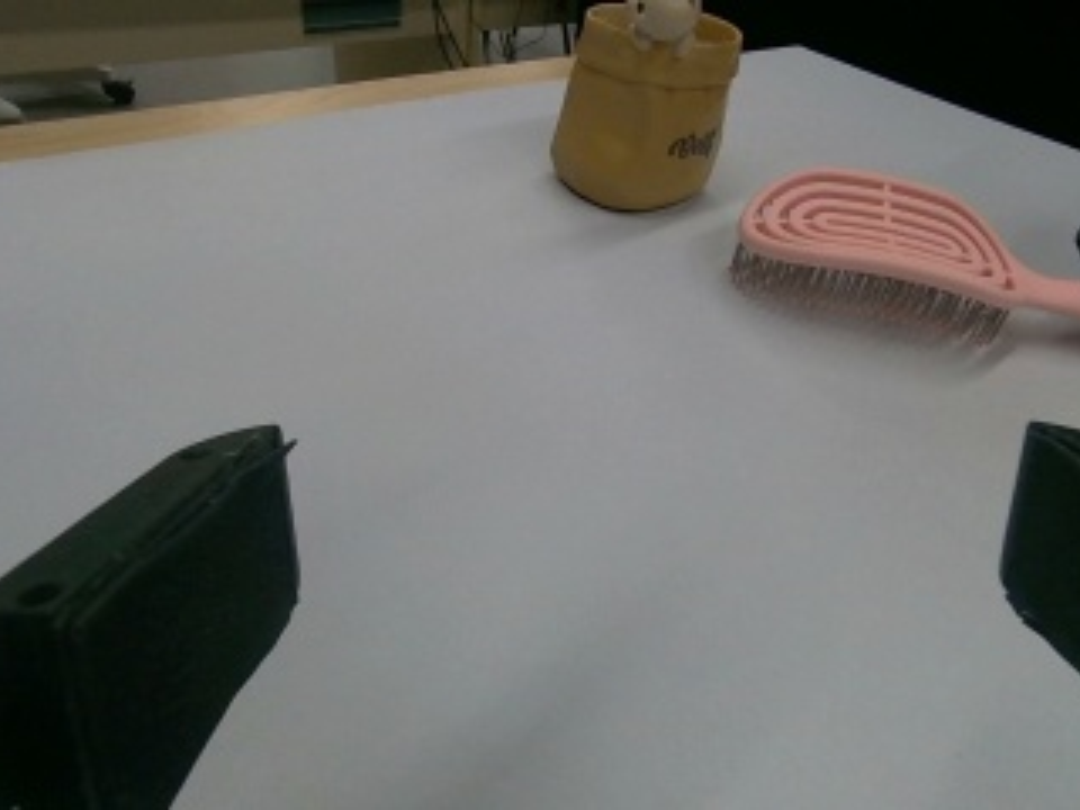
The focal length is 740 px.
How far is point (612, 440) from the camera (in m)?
0.230
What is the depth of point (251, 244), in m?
0.290
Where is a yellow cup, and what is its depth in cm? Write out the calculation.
Position in the image: (642, 106)
Edges: (567, 84), (721, 122)
Size in pixels = √((721 - 567)² + (122 - 84)²) = 159 px
Physical size ≈ 7.5 cm
Depth = focal length · physical size / size in pixels = 740 · 7.5 / 159 = 34.9 cm
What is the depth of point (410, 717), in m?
0.155
